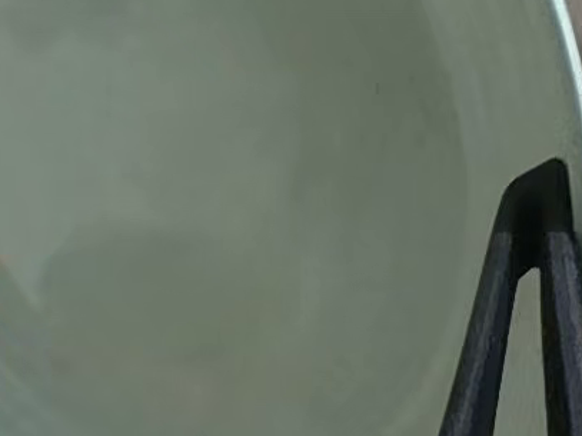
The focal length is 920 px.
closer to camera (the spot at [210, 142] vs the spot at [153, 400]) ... spot at [210, 142]
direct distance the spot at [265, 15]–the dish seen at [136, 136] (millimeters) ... 43
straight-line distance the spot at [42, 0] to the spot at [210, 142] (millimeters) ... 46
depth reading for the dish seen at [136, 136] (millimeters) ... 204
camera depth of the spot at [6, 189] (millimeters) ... 230
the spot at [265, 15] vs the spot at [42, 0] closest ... spot at [265, 15]
